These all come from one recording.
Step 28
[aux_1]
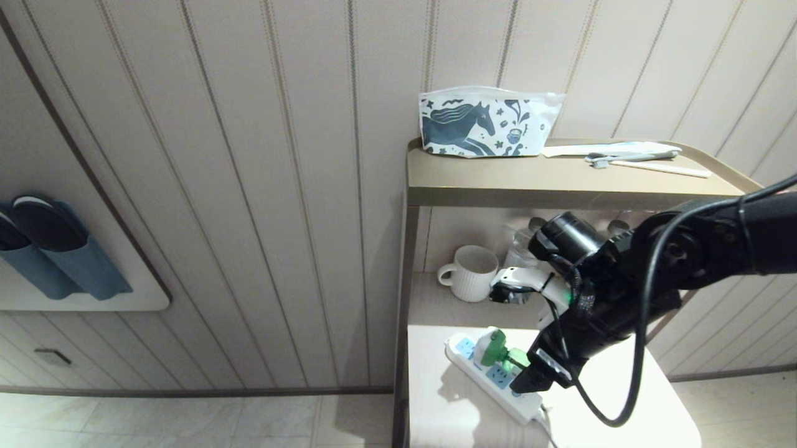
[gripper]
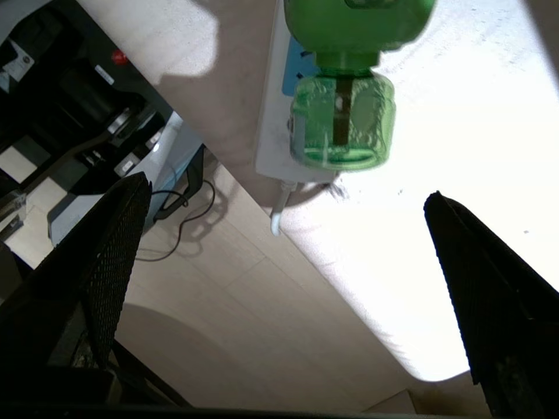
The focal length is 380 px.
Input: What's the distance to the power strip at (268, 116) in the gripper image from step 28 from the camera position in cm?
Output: 23.2 cm
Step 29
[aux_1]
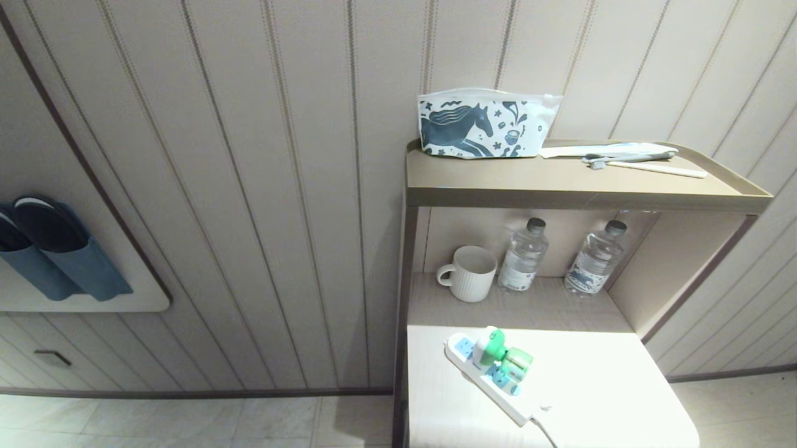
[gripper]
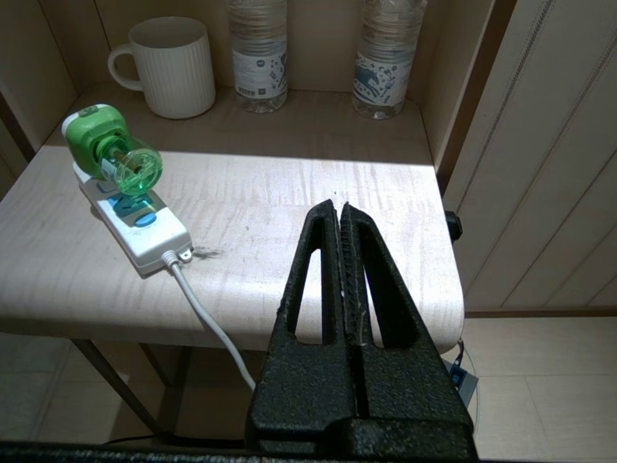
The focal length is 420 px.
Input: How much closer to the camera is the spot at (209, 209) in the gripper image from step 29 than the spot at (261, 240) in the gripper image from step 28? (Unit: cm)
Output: 71.8 cm
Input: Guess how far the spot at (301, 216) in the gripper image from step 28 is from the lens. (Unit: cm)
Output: 25.8 cm
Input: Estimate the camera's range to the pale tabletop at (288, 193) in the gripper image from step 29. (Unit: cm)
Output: 44.2 cm
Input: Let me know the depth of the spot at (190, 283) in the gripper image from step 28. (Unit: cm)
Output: 123.0 cm
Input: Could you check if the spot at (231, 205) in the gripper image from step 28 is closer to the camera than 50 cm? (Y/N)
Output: N
